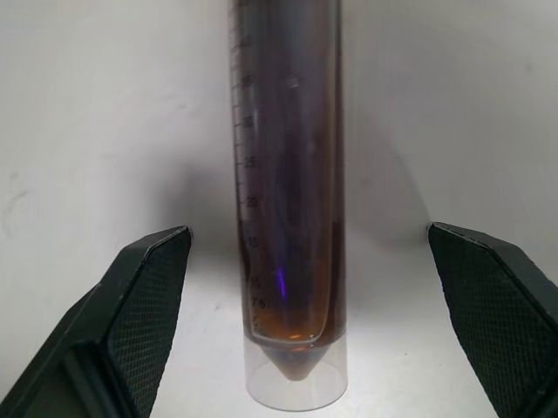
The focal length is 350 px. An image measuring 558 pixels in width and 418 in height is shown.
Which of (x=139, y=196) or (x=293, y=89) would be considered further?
(x=139, y=196)

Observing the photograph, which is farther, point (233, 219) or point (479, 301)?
point (233, 219)

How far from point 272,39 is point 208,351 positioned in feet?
0.286

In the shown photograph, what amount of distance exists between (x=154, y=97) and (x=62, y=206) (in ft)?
0.145

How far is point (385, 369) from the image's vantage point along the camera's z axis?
0.105 meters

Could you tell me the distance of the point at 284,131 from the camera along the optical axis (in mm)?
76

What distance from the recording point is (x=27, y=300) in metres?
0.108

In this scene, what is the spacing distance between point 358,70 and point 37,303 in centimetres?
12.0

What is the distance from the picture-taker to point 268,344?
0.286 ft

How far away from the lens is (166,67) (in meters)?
0.100

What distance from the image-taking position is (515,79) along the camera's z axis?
0.315 ft

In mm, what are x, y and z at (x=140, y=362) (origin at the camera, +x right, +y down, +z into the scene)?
(-26, 29, 65)

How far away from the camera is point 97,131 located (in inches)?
4.02

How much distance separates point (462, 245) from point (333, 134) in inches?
1.58

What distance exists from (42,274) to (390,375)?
0.369 feet

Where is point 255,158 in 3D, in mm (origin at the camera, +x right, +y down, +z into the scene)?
(-5, -12, 80)

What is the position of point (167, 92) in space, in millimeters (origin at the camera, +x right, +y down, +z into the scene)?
(-31, -34, 100)

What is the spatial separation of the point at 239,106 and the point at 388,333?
0.077 metres

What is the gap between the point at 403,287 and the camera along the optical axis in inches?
3.98

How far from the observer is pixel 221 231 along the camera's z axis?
0.103 m

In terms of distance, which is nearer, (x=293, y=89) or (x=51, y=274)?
(x=293, y=89)
